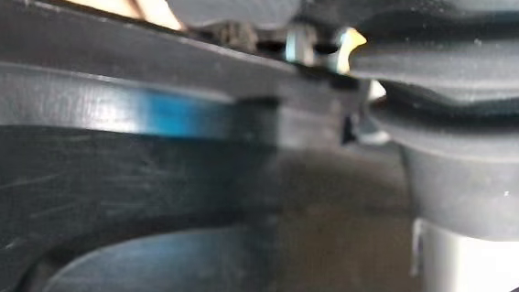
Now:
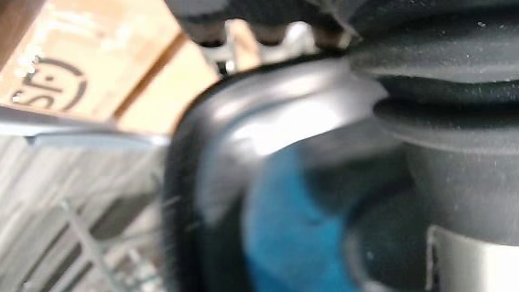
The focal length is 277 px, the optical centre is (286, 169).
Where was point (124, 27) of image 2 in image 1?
hidden
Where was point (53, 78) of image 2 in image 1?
out of view
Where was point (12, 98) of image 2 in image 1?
out of view
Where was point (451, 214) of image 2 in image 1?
on the gripper
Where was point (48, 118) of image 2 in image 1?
out of view
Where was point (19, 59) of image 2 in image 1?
out of view
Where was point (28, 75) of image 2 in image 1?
out of view
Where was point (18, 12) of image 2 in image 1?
out of view
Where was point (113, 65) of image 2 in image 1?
hidden
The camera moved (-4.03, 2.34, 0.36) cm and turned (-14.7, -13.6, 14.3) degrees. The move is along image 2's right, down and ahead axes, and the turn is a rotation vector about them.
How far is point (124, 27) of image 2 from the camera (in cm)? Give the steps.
In image 1: hidden, so can't triangulate
Estimated depth ≈ 33.3 cm
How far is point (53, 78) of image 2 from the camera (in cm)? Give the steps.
In image 1: out of view, so can't triangulate
Estimated depth ≈ 32.3 cm
